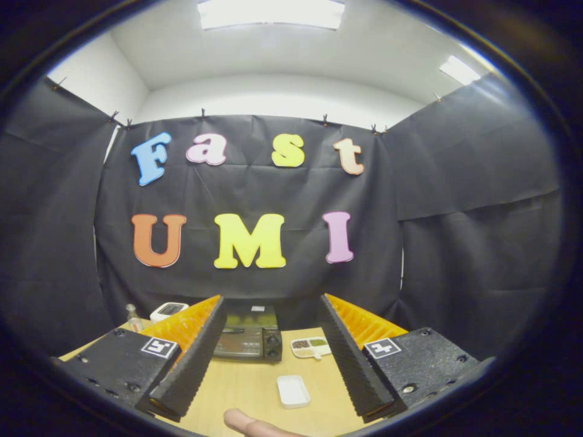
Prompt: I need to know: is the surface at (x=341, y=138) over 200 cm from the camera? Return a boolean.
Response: false

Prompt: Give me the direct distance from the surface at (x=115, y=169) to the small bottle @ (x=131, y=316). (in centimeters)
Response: 98.2 cm

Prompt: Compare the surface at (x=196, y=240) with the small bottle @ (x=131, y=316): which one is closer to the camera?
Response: the small bottle @ (x=131, y=316)

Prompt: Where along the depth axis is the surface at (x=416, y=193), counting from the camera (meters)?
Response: 1.013 m

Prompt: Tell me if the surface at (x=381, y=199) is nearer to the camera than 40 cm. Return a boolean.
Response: false

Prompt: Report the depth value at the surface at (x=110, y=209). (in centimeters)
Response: 74.6 cm

